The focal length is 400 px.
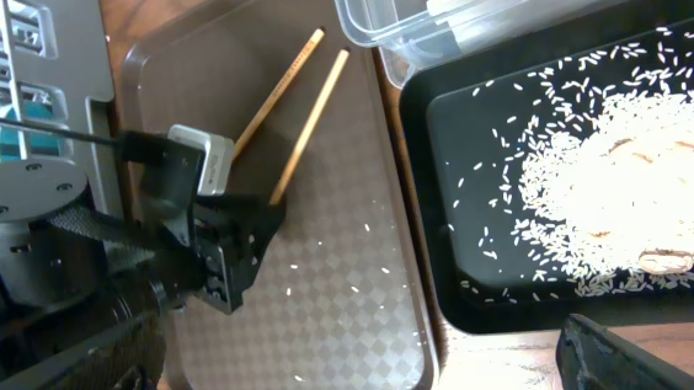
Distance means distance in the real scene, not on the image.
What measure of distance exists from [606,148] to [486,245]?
0.344ft

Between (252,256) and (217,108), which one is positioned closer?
(252,256)

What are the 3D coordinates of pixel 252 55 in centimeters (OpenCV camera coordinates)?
(-9.2, -13.6, 39.4)

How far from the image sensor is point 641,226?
25.7 centimetres

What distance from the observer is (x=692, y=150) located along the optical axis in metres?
0.25

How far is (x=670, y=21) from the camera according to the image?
0.820ft

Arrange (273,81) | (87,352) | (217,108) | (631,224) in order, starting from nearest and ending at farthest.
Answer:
(87,352)
(631,224)
(273,81)
(217,108)

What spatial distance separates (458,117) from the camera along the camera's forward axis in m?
0.31

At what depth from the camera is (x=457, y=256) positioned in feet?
1.02

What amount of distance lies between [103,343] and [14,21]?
19.48 inches

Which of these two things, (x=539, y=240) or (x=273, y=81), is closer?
(x=539, y=240)

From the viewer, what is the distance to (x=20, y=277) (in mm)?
184

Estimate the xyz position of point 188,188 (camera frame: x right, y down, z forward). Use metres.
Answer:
(-0.103, -0.004, 0.264)

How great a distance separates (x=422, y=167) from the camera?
0.31 m

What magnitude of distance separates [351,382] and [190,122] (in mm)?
307

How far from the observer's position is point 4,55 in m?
0.41

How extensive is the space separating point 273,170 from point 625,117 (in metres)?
0.28

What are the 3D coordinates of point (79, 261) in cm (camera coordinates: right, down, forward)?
(-13.3, 3.3, 19.9)

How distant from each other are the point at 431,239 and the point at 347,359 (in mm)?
134

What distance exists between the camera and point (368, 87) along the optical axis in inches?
13.42

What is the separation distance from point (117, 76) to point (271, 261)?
302 millimetres

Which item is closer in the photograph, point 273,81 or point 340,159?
point 340,159

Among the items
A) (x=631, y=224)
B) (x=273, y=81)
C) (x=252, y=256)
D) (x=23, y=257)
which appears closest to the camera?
(x=23, y=257)
